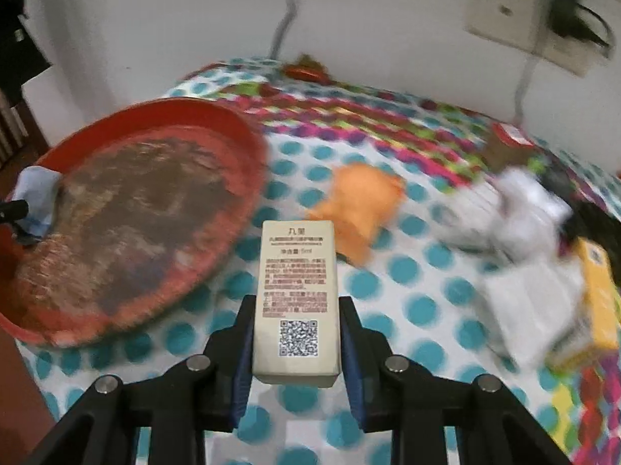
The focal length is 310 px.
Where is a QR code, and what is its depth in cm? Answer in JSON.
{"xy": [297, 336], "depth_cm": 10.0}
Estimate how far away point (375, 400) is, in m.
0.063
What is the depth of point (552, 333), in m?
0.131
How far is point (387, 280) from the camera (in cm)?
21.2
